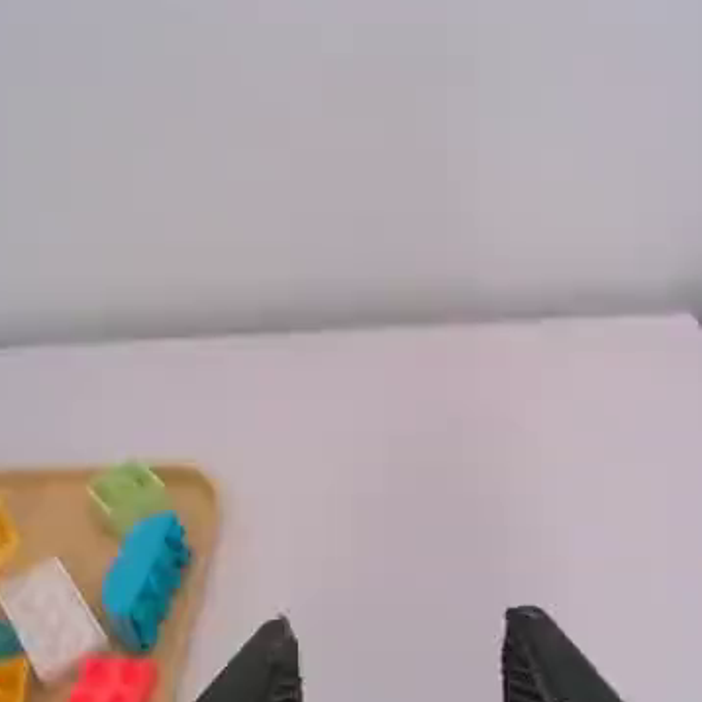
Relative to the teal brick seen at <146, 577>, the gripper is on the right.
With respect to the white brick seen at <53, 618>, the fingertips show up on the right side of the frame.
